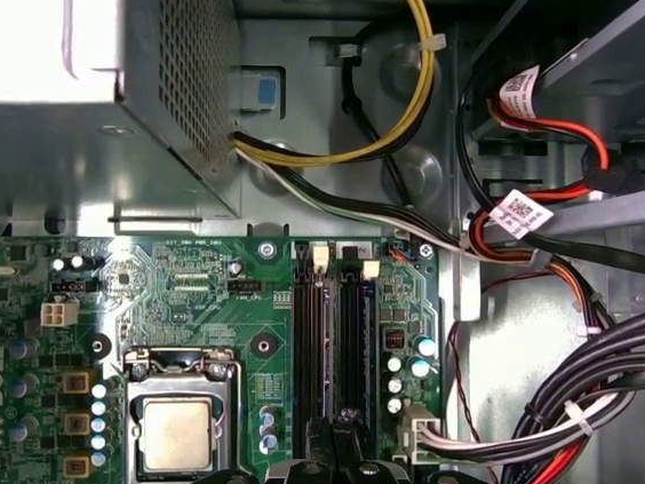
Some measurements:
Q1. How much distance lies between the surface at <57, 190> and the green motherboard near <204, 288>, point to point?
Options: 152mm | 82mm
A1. 82mm

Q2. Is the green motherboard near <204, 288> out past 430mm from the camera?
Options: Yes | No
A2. No

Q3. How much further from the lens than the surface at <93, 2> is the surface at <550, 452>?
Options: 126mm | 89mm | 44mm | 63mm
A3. 89mm

